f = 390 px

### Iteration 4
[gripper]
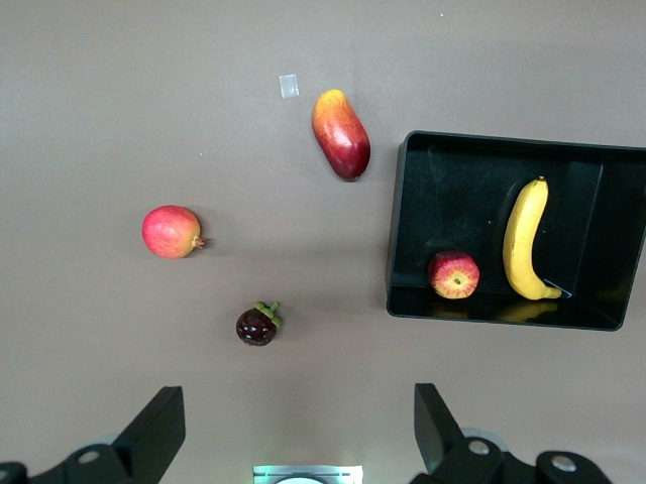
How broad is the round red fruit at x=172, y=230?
7.9 centimetres

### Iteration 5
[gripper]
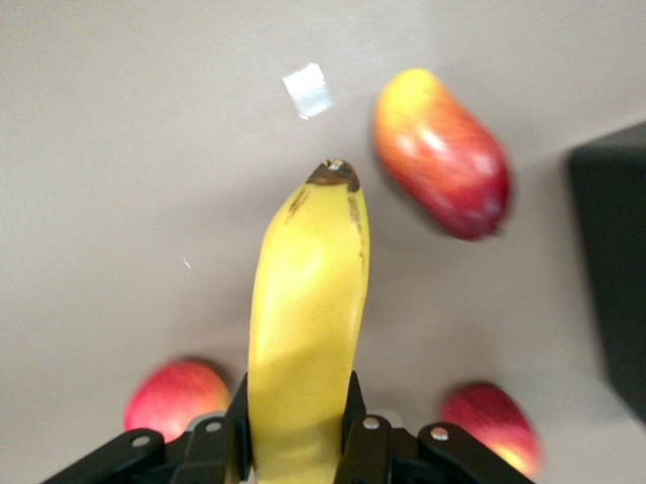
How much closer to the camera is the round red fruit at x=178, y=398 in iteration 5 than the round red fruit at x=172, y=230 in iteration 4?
25.0 centimetres
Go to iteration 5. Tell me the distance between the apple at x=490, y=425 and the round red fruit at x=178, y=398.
23.5 centimetres
